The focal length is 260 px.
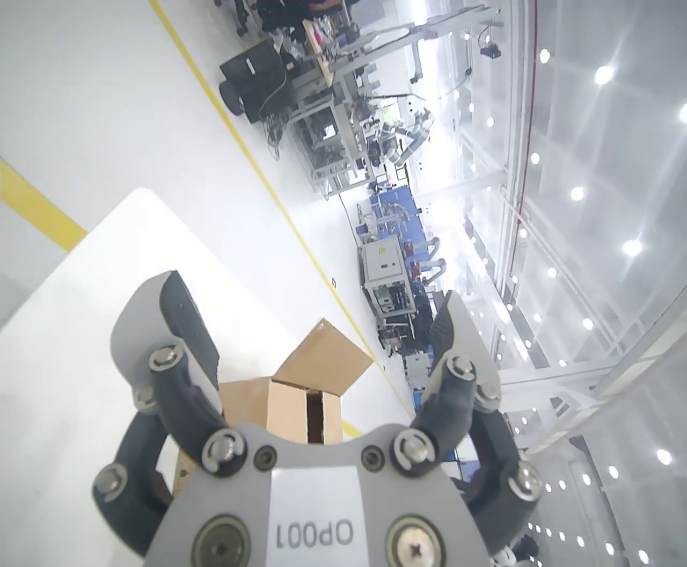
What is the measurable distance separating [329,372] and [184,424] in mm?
434

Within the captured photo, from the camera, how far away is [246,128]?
2142mm

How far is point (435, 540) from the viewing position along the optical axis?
0.048 meters

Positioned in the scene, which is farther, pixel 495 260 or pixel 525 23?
pixel 495 260

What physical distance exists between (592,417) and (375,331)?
16.849ft

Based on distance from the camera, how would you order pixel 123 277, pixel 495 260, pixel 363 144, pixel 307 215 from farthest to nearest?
1. pixel 495 260
2. pixel 363 144
3. pixel 307 215
4. pixel 123 277

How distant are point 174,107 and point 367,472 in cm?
189.5

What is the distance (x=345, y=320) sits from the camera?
3583mm

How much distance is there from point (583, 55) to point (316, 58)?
14.587ft

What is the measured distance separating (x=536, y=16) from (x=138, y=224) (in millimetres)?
6787

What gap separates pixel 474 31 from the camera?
12.088 feet

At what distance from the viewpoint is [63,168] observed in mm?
816

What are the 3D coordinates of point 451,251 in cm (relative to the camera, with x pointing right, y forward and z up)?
(355.1, 721.2, 78.3)

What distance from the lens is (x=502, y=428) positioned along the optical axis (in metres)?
0.075

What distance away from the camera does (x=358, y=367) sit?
540mm

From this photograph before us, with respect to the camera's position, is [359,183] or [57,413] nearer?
[57,413]

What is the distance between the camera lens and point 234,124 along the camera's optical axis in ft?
6.489

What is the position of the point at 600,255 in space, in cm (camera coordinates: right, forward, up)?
(496.4, 431.6, 42.7)

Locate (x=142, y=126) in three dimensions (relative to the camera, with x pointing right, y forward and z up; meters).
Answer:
(-0.877, 1.168, 0.725)

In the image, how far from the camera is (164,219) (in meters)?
0.462

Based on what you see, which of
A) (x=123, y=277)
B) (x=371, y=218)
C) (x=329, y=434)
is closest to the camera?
(x=123, y=277)

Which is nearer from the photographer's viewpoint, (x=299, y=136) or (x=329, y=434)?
(x=329, y=434)

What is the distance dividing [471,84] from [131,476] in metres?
7.452
